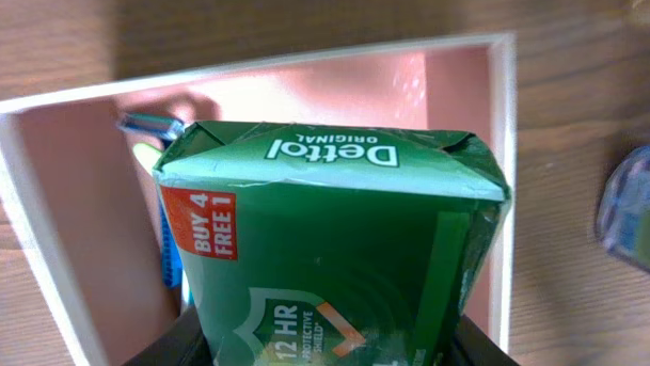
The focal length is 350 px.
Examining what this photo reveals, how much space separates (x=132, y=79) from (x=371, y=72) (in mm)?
142

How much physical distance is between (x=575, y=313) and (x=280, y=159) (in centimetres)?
32.1

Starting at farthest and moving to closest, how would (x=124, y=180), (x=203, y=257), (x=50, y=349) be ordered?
(x=50, y=349)
(x=124, y=180)
(x=203, y=257)

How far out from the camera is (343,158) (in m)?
0.055

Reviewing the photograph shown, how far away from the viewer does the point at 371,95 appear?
0.212 metres

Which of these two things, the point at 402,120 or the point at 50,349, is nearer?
the point at 402,120

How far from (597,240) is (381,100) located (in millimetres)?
197

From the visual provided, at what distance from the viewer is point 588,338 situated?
0.281 meters

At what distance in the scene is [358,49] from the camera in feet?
0.669

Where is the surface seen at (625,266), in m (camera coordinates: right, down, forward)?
(0.232, 0.064, 0.262)

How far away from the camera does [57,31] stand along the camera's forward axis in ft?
0.642

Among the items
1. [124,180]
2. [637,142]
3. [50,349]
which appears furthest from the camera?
[50,349]

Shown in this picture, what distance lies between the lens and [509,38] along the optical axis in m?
0.209

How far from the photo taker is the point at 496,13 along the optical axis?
8.07 inches

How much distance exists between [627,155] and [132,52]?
12.89 inches

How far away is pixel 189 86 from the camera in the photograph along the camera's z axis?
20.5 centimetres

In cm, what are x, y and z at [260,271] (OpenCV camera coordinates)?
(-1.0, 1.4, 5.6)

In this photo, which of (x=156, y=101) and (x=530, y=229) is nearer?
(x=156, y=101)

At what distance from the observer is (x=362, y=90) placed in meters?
0.211

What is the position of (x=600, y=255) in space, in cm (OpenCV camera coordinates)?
(20.9, 5.5, 25.8)

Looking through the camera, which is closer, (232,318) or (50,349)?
(232,318)

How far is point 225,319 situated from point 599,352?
1.163ft

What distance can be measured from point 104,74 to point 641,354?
0.458 meters
